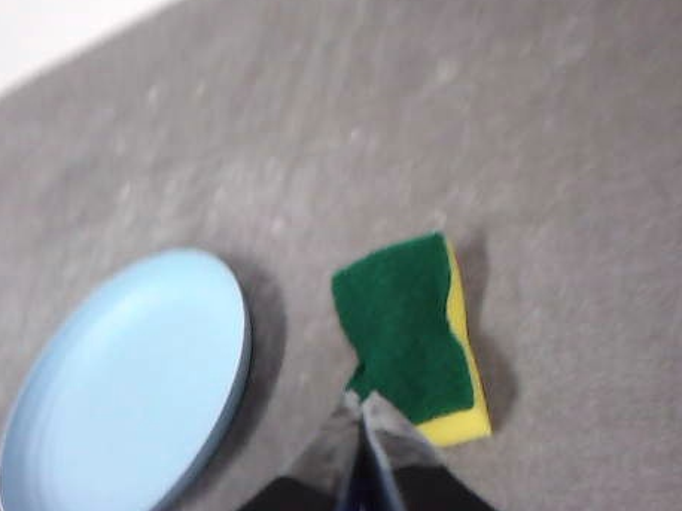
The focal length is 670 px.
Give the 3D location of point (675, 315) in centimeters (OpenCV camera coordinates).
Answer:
(13.9, 2.5, 27.6)

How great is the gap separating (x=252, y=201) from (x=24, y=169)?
0.421 metres

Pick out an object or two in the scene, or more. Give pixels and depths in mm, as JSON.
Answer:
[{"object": "plate", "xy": [125, 397], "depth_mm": 437}]

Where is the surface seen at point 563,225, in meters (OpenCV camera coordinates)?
(0.111, -0.015, 0.332)

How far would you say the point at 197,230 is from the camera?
51.8 cm

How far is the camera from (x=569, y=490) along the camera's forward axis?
0.260m

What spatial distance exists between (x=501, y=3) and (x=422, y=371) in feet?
0.957

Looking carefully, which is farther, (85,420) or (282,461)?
(85,420)

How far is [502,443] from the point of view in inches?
11.25

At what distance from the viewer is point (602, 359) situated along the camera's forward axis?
0.282 metres

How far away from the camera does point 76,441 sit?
0.436 metres

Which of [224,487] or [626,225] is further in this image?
[224,487]

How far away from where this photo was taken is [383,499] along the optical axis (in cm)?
9.7

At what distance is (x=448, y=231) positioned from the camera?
14.68 inches

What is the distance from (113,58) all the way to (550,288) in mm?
693

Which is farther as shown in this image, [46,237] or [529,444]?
[46,237]

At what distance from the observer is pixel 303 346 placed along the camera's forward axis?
0.386 metres

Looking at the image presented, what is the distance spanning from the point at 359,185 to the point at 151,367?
0.594 feet
